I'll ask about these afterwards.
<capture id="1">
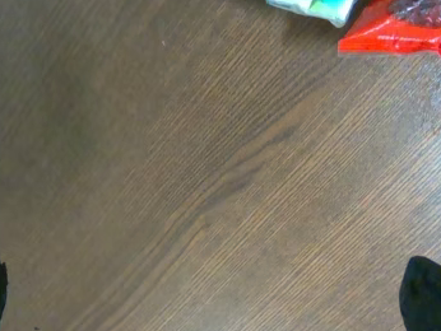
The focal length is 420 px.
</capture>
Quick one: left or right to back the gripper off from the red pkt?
left

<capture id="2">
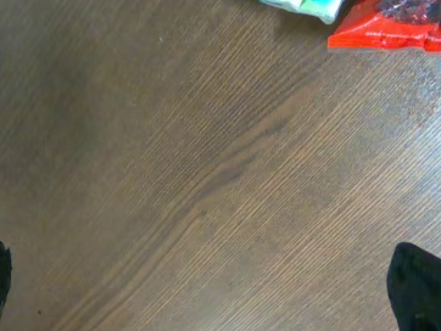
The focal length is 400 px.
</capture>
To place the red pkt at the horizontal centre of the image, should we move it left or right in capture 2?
left

